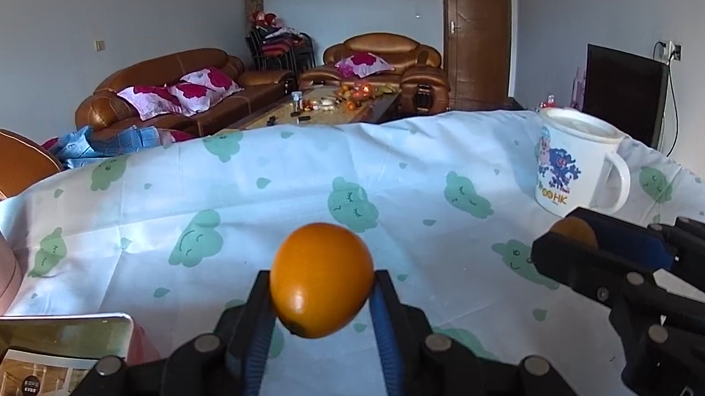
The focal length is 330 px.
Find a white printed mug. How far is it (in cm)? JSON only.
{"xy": [576, 144], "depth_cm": 24.1}
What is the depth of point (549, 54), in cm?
250.0
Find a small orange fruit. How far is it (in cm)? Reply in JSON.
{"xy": [321, 276], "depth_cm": 9.8}
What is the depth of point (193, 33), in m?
3.163
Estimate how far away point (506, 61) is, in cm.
349.3
